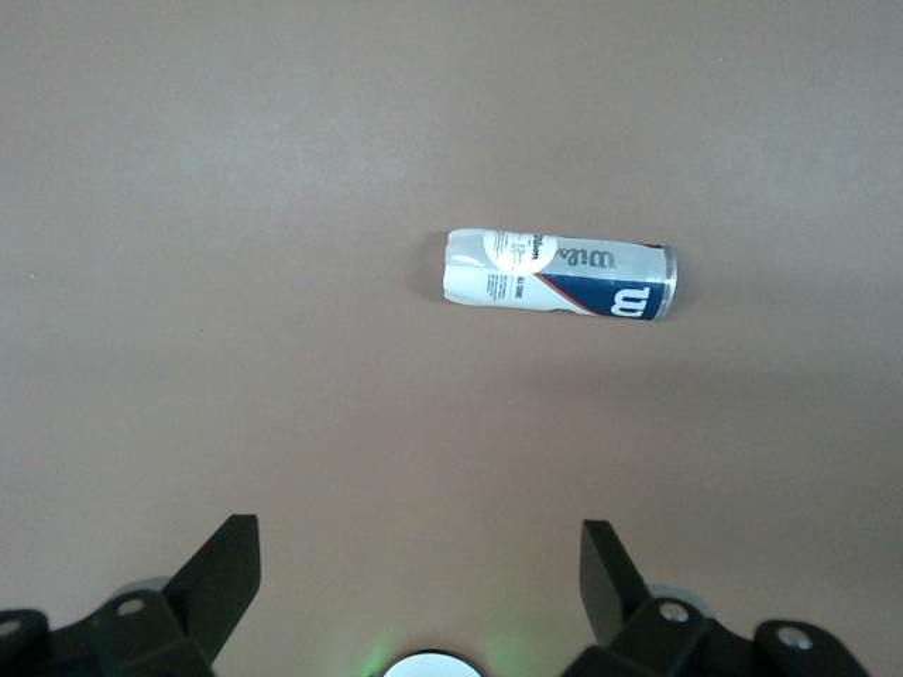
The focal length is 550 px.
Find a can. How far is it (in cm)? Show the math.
Position in the image: (500, 268)
Opposite edges: (446, 264), (675, 284)
Span in pixels = √((675 − 446)² + (284 − 264)²) = 230 px
Physical span ≈ 21.4 cm
Depth = focal length × physical span / span in pixels = 550 × 21.4 / 230 = 51.2 cm
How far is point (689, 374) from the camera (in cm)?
59.8
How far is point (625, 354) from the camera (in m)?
0.597
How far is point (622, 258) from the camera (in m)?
0.510
